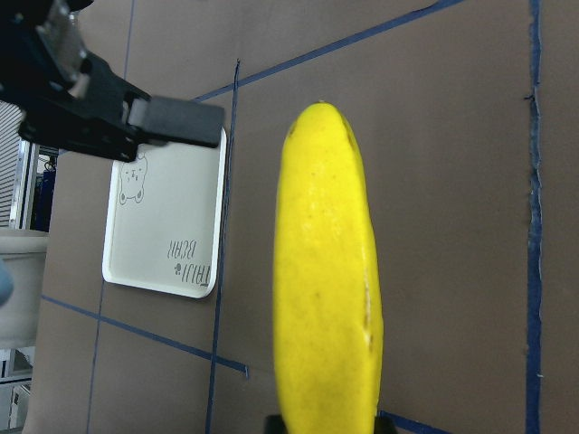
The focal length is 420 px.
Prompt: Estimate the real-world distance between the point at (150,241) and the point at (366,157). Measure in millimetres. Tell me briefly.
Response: The distance is about 464 mm.

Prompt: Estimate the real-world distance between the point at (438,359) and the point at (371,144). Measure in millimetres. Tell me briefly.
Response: The distance is about 222 mm.

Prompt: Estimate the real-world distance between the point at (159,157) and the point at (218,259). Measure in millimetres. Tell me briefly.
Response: The distance is about 267 mm.

